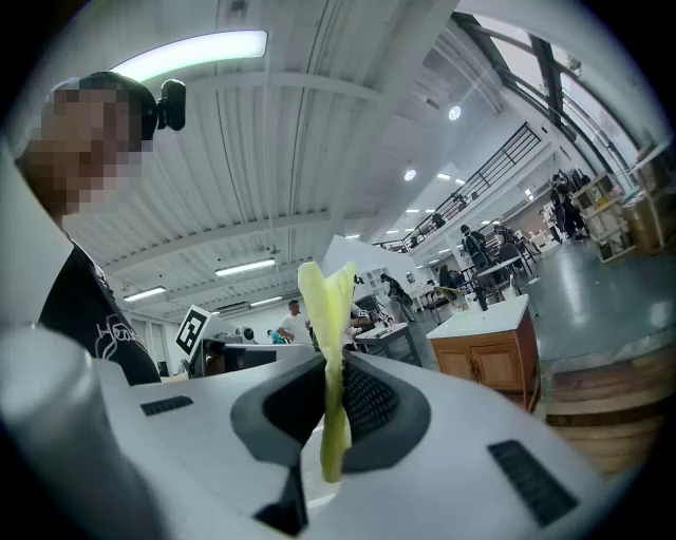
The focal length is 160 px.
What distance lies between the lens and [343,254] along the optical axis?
4.76 meters

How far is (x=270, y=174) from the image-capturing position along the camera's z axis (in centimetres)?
167.8

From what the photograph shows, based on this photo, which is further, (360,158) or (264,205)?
(264,205)

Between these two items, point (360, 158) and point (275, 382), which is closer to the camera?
point (275, 382)

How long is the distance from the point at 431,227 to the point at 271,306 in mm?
6556

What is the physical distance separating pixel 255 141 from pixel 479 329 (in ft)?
7.65

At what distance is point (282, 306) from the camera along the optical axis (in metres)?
5.23

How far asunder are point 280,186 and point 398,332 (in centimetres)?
233.1

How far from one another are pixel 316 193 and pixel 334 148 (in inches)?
30.28

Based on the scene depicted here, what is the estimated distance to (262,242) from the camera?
292.0 centimetres

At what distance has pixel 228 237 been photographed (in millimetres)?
2164

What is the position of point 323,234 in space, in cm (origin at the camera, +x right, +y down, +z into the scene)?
(-27.7, -80.0, 328.6)

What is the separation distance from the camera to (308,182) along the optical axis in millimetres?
2039

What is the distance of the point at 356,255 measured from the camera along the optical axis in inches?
194.36

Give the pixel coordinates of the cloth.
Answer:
[326, 301]

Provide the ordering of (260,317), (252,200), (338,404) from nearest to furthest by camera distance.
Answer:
(338,404) < (252,200) < (260,317)

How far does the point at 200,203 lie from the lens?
156.9cm

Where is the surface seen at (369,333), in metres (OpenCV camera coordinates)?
(0.425, 0.809, 2.005)
